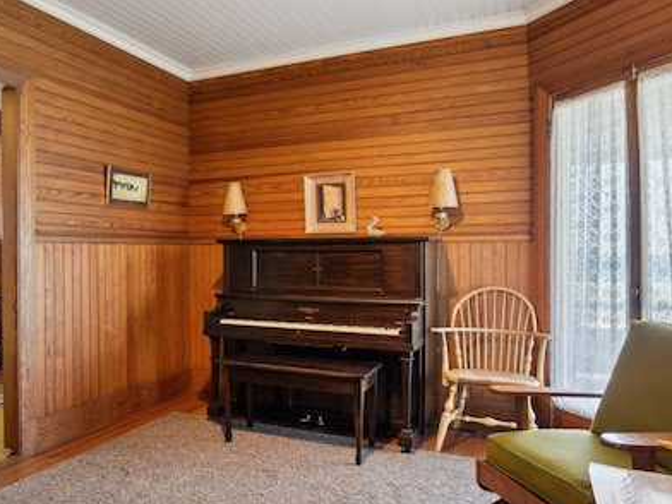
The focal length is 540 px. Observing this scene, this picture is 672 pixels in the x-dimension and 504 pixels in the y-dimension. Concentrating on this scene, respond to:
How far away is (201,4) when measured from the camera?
11.4 ft

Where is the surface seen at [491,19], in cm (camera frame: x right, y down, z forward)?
(106, -162, 394)

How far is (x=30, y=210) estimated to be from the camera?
310 centimetres

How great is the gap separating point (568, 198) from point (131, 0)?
10.1 feet

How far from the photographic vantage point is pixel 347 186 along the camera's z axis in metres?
4.30

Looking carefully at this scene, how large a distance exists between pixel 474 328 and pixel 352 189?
1.37m

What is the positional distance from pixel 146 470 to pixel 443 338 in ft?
6.77

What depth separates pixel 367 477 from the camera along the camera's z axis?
3.01m

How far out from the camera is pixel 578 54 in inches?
141

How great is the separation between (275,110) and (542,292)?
2.48 meters

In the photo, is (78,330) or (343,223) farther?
(343,223)

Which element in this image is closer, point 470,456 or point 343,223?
point 470,456

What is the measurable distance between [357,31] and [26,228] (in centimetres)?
272

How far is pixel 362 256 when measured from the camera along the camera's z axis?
3.74 meters

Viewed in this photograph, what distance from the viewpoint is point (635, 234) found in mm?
3280

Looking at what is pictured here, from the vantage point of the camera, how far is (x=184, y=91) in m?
4.70

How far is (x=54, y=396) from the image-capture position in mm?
3287

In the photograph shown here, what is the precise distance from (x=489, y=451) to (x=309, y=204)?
97.0 inches

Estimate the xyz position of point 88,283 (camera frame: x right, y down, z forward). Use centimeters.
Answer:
(-176, 23, 360)

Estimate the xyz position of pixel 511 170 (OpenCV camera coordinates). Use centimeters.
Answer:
(120, -57, 395)

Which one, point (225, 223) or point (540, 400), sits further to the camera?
point (225, 223)
